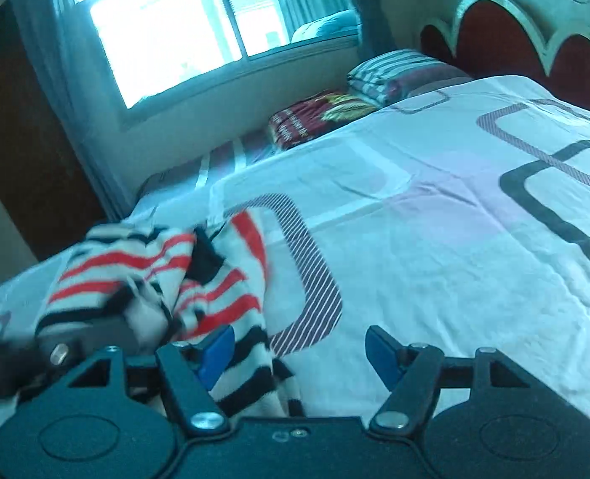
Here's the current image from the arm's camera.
Prompt: the depth at the spot at pixel (x=62, y=211)?
Response: approx. 1.76 m

Prompt: From the camera's point of view, which is nearer: the spot at pixel (x=471, y=60) or the spot at pixel (x=384, y=327)?
Response: the spot at pixel (x=384, y=327)

Prompt: Is the spot at pixel (x=246, y=92) out past 4.2 m from the camera? True or false?
Response: false

Prompt: Work out how far the spot at pixel (x=449, y=42) is from the camera's viewpoint.
Response: approx. 1.38 m

